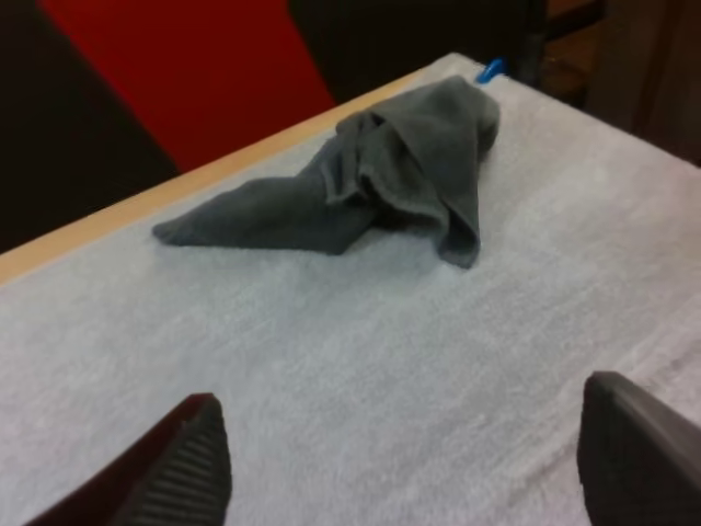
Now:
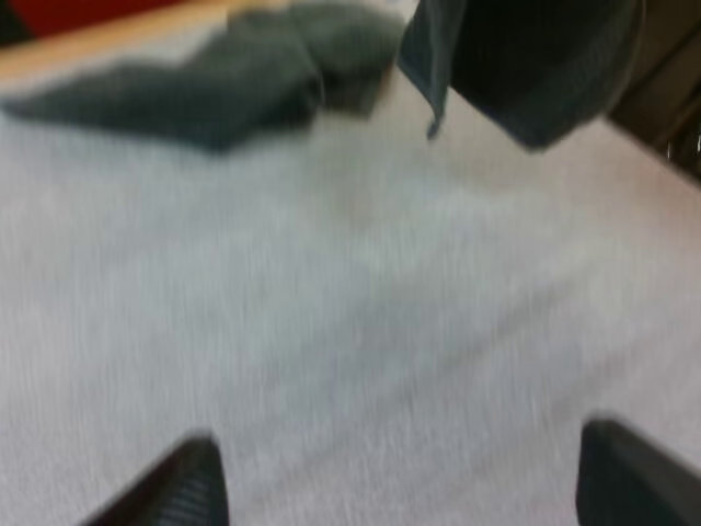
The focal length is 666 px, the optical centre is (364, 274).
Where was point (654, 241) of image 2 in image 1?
out of view
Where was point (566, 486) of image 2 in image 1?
out of view
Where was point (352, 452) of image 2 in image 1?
out of view
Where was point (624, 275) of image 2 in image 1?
out of view
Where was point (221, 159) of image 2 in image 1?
[340, 260]
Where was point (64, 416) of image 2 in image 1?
out of view
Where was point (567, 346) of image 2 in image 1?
out of view
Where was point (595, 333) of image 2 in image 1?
out of view
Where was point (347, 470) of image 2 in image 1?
out of view
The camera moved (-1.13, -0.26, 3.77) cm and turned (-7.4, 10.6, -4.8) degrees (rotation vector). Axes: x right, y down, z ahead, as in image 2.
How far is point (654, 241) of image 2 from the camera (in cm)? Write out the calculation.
Match in image 1: out of view, so can't triangulate
Depth: about 53.5 cm
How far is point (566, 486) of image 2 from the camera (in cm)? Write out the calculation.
Match in image 1: out of view, so can't triangulate
Depth: about 39.8 cm
